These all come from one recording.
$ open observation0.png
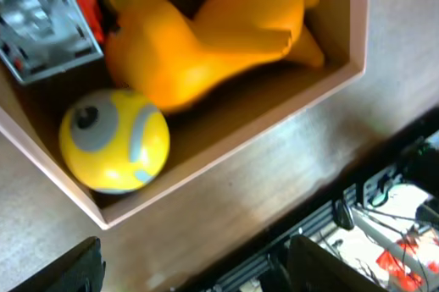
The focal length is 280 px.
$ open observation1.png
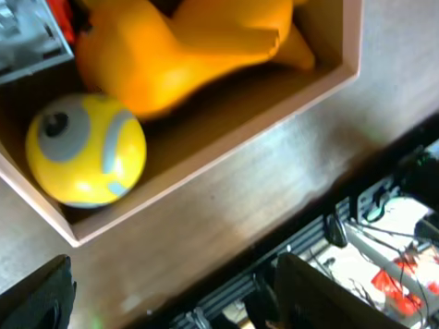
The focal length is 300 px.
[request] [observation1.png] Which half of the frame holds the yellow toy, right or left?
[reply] Left
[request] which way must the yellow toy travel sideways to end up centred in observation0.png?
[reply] Right
